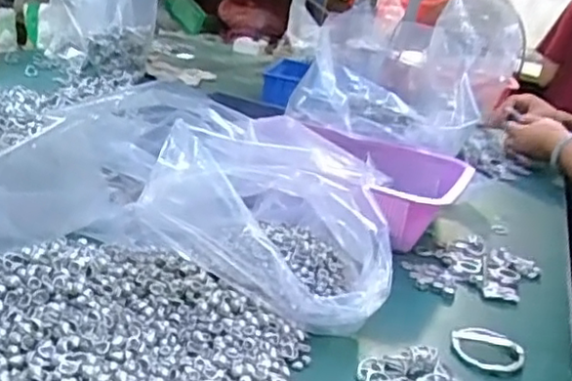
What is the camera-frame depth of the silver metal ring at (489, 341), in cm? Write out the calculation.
Edge pixels: (450, 338), (524, 363)
Actual span across the view ~ 6.9 cm
Span in the image = sqrt((524 - 450)**2 + (363 - 338)**2) = 78 px
Focal length ~ 630 px
Distance = focal length * actual span / span in the image = 630 * 6.9 / 78 = 55.7 cm
